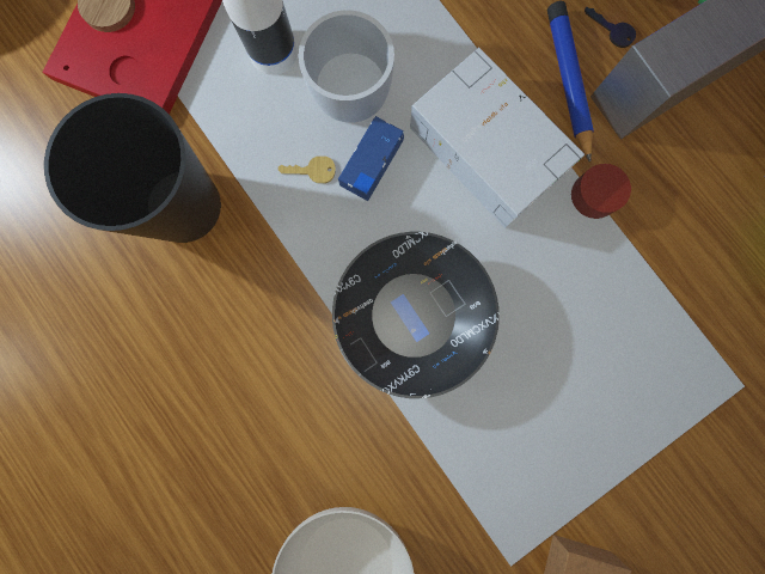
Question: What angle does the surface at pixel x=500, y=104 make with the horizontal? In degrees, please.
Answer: 0

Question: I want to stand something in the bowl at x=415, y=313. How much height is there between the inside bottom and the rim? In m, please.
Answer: 0.025

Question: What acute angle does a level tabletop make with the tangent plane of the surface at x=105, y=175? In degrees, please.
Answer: 83

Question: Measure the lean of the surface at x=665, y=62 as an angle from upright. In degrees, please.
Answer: 90

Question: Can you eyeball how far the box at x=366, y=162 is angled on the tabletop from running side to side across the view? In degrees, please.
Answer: 60

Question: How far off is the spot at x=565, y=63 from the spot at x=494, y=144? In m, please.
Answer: 0.111

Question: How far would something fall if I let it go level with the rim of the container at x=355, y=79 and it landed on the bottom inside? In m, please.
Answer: 0.046

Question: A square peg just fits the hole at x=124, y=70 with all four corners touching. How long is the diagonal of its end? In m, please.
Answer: 0.027

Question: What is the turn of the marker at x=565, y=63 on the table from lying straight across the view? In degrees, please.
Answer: 81

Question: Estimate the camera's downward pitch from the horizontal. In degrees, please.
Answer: 84

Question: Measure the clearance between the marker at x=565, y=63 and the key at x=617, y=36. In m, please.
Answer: 0.020

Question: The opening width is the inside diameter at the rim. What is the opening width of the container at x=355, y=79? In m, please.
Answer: 0.066

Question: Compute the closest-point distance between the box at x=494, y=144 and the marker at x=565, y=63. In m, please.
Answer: 0.019

